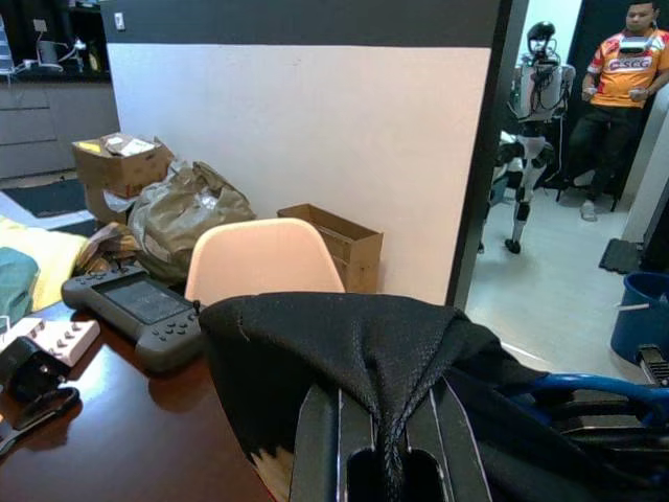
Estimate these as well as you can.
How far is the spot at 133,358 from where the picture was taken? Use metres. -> 0.470
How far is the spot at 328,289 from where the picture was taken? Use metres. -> 0.810
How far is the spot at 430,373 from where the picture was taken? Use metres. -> 0.083
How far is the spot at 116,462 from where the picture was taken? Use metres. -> 0.352
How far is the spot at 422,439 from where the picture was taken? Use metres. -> 0.071
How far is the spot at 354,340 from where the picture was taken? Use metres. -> 0.092
